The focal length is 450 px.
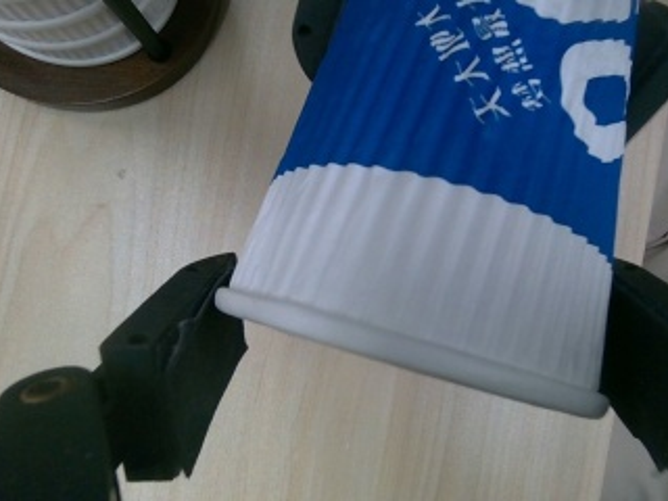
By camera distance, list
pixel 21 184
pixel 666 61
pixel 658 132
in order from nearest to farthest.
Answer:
pixel 666 61 < pixel 21 184 < pixel 658 132

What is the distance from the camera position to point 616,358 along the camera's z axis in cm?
7.1

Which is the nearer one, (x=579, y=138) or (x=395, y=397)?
(x=579, y=138)

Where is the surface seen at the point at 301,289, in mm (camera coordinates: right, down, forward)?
(-4, 5, 55)

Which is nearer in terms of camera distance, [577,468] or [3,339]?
[3,339]

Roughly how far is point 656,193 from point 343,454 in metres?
0.263

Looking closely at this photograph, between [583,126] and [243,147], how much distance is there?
0.149m

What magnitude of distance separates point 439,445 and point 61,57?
21.3 centimetres

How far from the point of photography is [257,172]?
189mm

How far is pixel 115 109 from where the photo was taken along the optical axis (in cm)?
18.4

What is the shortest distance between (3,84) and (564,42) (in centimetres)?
19.1

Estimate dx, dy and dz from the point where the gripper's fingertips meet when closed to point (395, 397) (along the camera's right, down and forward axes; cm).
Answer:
(1.0, 5.6, 8.3)

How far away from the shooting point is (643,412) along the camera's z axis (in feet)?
0.217

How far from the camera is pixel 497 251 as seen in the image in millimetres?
52

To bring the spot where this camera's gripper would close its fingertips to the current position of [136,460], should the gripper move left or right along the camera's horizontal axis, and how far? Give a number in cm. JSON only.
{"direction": "left", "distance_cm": 4.6}

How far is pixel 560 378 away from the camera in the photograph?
0.054 m

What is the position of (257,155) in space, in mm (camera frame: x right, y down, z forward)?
(-31, -39, 189)

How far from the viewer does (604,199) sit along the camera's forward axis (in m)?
0.059

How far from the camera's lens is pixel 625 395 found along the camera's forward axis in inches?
2.76

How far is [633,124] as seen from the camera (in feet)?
0.326

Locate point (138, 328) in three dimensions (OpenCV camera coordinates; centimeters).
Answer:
(-2.8, 1.1, 6.7)

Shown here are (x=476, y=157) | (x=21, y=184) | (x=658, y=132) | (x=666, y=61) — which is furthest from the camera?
(x=658, y=132)

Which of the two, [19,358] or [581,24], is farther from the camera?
[19,358]

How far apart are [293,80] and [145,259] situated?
9.5 centimetres

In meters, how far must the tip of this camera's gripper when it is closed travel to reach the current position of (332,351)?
0.089

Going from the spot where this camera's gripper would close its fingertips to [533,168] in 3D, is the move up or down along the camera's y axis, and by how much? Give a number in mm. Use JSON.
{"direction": "up", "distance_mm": 18}

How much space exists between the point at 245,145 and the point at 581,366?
16.0 cm
